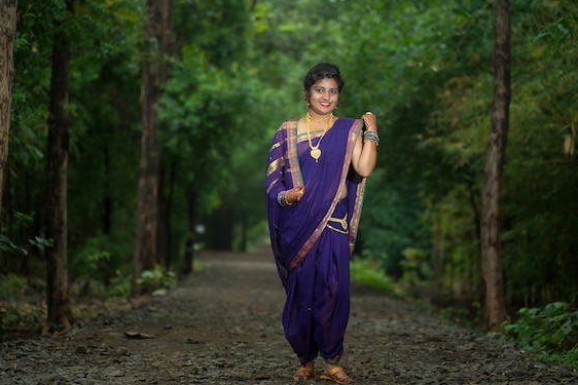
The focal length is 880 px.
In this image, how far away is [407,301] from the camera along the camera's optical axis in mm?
20196

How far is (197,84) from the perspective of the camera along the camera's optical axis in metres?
23.1

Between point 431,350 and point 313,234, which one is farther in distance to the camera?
point 431,350

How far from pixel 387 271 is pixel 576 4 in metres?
22.5

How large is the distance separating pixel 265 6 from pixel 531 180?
65.0ft

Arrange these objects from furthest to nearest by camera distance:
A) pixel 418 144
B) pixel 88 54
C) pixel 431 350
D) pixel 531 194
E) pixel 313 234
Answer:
pixel 418 144 > pixel 531 194 > pixel 88 54 > pixel 431 350 > pixel 313 234

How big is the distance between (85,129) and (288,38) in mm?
20498

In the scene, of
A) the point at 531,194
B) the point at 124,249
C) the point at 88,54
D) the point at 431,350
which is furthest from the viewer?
the point at 124,249

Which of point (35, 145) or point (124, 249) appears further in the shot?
point (124, 249)

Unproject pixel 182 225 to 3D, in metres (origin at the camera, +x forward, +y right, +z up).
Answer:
(29.13, -3.53, -1.09)

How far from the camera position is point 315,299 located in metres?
6.81

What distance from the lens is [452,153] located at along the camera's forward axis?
51.9 feet

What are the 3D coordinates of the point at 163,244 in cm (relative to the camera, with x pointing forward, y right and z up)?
(2499, -358, -149)

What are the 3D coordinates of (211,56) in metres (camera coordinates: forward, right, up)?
(27.39, -2.42, 4.23)

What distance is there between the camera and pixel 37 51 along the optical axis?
34.4 feet

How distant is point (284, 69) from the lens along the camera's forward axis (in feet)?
131

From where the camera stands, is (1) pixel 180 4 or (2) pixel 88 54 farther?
(1) pixel 180 4

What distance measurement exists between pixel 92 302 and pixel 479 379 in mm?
12824

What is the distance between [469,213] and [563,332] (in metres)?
12.4

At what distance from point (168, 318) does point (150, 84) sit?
288 inches

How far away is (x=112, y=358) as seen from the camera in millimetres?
7960

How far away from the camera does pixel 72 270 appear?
1993cm

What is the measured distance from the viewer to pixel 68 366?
294 inches
